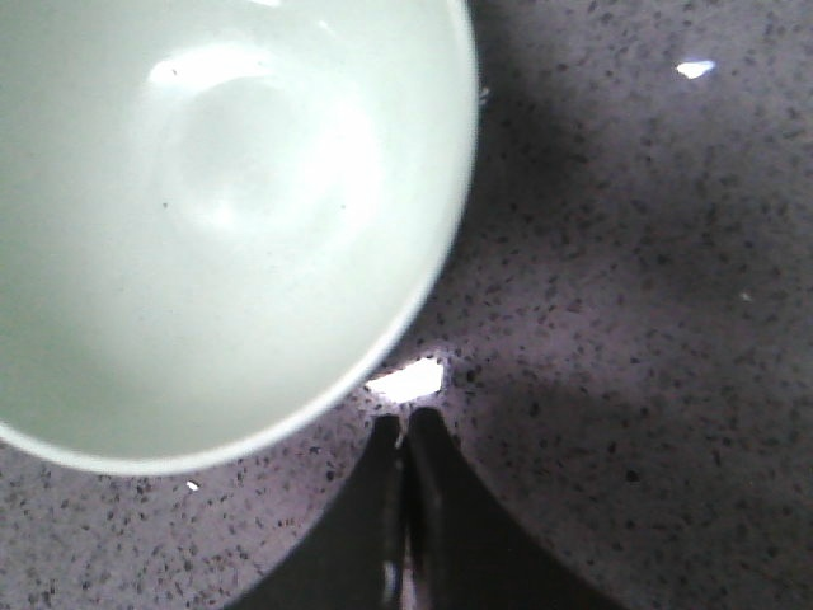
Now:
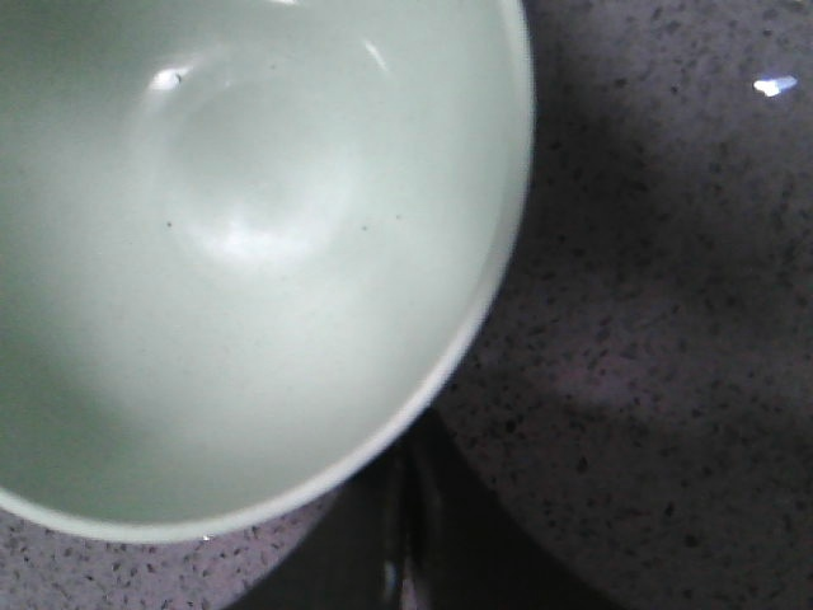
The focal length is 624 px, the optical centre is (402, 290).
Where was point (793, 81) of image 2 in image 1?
[710, 65]
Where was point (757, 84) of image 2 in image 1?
[680, 67]
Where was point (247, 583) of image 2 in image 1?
[232, 528]
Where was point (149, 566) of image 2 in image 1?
[141, 514]
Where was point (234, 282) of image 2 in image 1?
[219, 250]
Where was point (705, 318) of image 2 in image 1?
[640, 274]
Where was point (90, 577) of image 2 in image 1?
[86, 526]
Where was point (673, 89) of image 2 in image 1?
[608, 72]
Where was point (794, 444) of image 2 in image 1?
[720, 384]
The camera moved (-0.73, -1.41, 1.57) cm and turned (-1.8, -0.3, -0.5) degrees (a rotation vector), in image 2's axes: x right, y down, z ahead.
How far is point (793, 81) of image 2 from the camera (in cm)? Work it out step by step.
In image 1: (710, 65)
Lens distortion: small
With the camera's turn undone = (710, 65) rotated by (1.8, 0.3, 0.5) degrees = (720, 45)
Shift in x = 720 - 793 = -73 px
Pixels from centre = 720 - 402 = 318 px
Depth = (focal length · move right - pixels from centre · move ahead) / shift = (624 · (-0.73) - 318 · 1.57) / (-73) = (-455.52 - 499.26) / (-73) = -954.78 / (-73) = 13.1 cm
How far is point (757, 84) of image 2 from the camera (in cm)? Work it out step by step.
In image 1: (680, 67)
Lens distortion: small
With the camera's turn undone = (680, 67) rotated by (1.8, 0.3, 0.5) degrees = (689, 47)
Shift in x = 689 - 757 = -68 px
Pixels from centre = 689 - 402 = 287 px
Depth = (focal length · move right - pixels from centre · move ahead) / shift = (624 · (-0.73) - 287 · 1.57) / (-68) = (-455.52 - 450.59) / (-68) = -906.11 / (-68) = 13.3 cm
